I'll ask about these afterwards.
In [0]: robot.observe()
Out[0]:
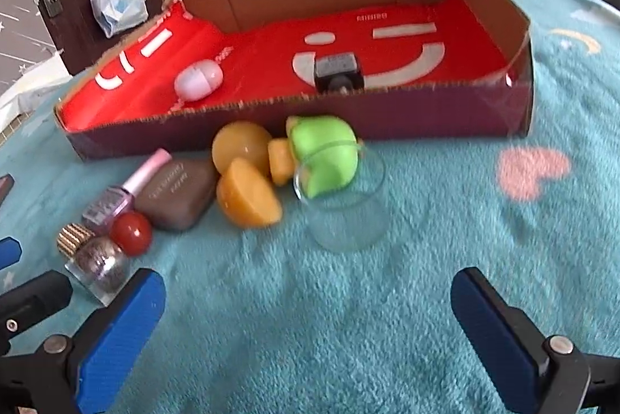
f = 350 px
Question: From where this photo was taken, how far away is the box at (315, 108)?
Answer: 7.2 inches

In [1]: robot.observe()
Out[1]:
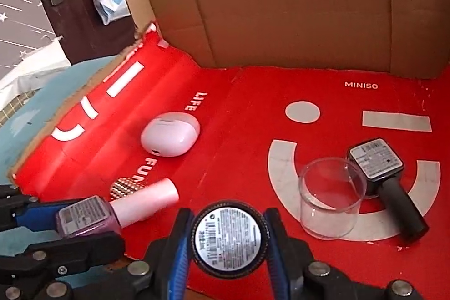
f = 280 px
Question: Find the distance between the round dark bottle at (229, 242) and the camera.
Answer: 3.8 inches

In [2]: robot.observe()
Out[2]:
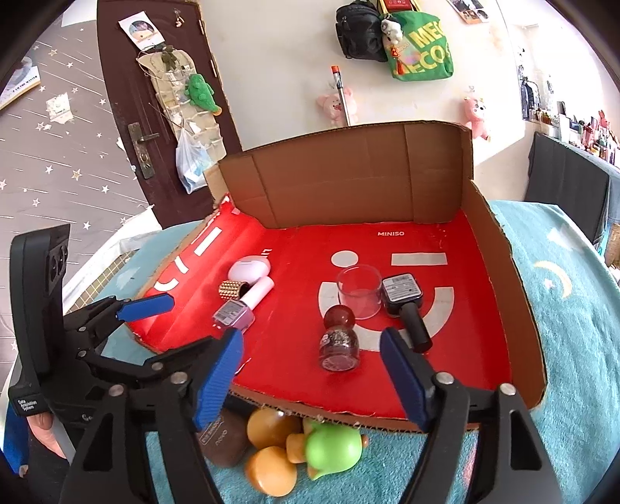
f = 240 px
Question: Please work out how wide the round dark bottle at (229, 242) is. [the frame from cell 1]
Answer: 1.1 inches

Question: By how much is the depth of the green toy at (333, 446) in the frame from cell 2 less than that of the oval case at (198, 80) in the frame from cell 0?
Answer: 6.9 inches

